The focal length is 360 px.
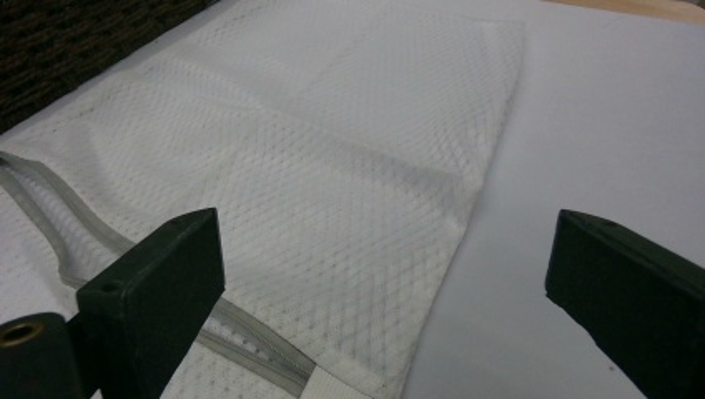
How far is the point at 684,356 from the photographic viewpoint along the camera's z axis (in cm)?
6.0

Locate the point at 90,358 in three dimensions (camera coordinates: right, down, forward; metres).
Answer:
(-0.044, 0.027, 0.060)

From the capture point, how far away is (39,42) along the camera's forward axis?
0.819 feet

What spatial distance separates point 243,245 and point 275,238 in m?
0.016

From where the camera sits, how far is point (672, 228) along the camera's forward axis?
0.583 feet

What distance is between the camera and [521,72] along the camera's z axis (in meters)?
0.265

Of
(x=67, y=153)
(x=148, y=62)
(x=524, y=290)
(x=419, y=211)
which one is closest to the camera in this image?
(x=524, y=290)

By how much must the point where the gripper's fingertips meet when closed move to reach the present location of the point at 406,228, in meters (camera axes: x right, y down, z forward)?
(0.019, 0.008, 0.070)

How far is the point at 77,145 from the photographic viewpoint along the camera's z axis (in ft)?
0.764

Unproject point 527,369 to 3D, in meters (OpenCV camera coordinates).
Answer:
(0.069, 0.067, 0.140)

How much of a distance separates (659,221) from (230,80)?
0.283m

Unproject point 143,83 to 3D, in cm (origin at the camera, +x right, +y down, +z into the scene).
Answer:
(-15.9, -8.8, 27.5)

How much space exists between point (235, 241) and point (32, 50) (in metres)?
0.214

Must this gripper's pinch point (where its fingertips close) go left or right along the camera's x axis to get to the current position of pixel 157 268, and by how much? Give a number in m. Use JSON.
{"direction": "left", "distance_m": 0.045}

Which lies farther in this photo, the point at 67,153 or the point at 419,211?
the point at 67,153

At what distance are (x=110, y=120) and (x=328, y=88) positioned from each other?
0.502 ft

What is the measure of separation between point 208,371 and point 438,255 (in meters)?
0.111

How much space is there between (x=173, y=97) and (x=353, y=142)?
142 millimetres

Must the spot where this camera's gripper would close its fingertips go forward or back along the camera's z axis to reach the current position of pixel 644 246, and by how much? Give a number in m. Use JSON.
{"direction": "back", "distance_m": 0.041}

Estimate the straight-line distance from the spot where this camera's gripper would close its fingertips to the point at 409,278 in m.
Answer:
0.063

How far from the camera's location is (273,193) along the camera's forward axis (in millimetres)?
201

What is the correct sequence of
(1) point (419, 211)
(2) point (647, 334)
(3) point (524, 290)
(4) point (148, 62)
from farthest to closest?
(4) point (148, 62) → (1) point (419, 211) → (3) point (524, 290) → (2) point (647, 334)

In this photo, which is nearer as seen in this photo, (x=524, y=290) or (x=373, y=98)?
(x=524, y=290)

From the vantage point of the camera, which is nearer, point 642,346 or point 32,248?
point 642,346

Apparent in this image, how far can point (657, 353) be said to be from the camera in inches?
2.55

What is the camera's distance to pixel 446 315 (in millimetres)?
156

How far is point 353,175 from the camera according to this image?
0.207m
